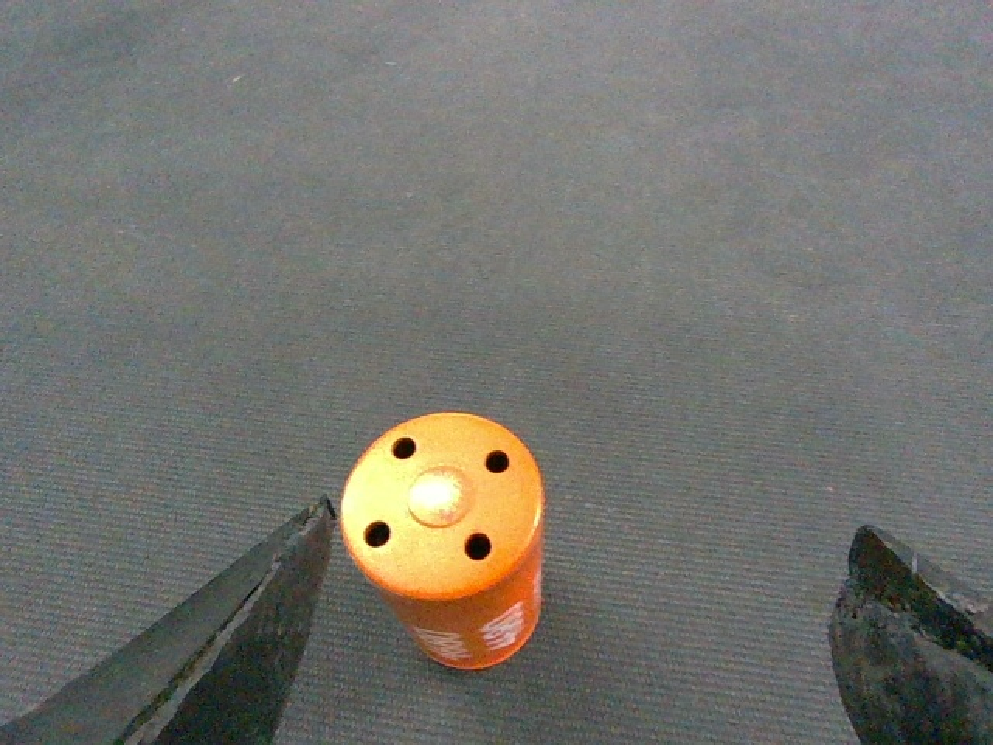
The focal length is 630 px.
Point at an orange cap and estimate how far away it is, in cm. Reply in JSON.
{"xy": [442, 503], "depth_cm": 13.9}
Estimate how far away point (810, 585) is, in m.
0.207
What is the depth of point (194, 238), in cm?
32.2
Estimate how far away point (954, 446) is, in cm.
23.8
